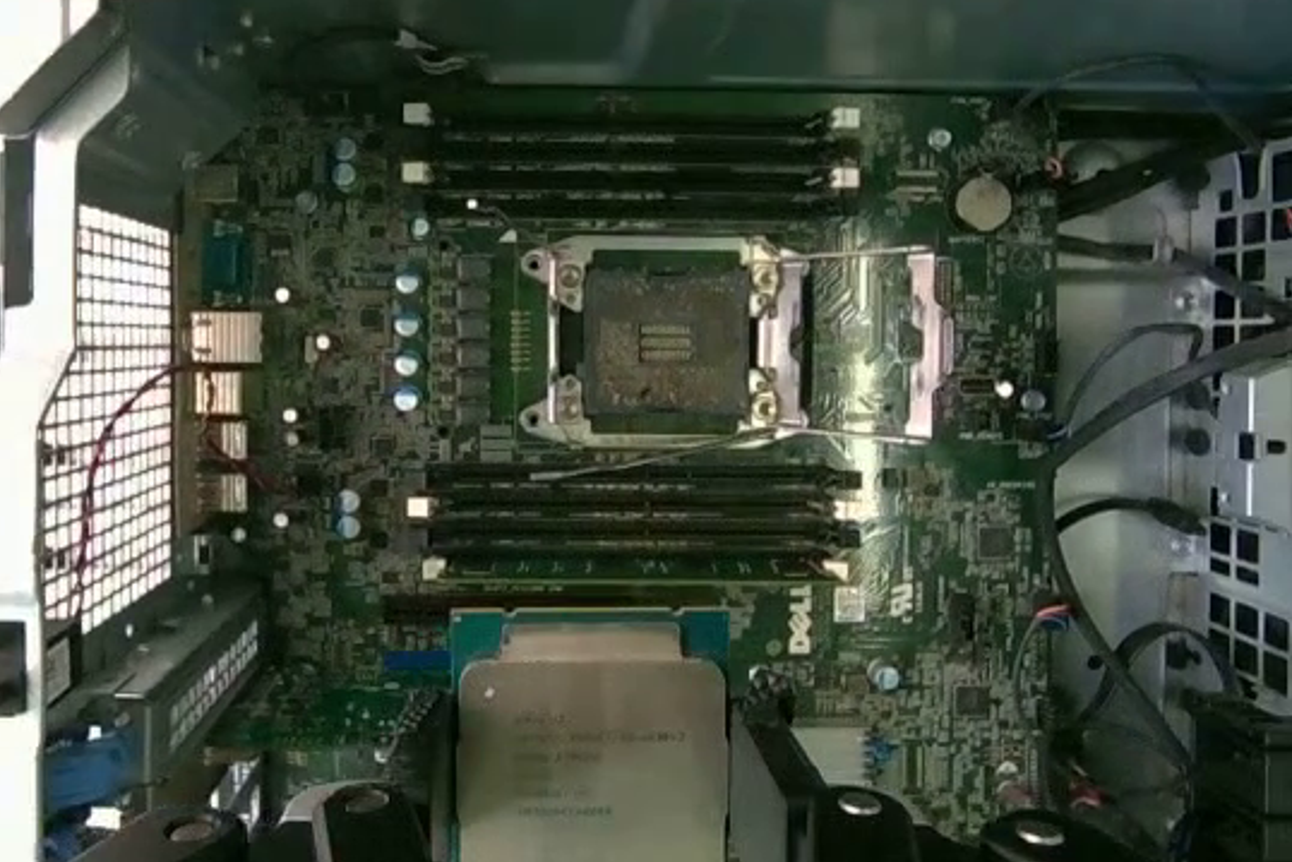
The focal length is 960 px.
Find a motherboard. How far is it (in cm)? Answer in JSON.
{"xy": [611, 349], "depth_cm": 34.1}
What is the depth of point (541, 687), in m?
0.150
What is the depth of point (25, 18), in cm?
19.3
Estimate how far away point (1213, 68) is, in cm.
31.3
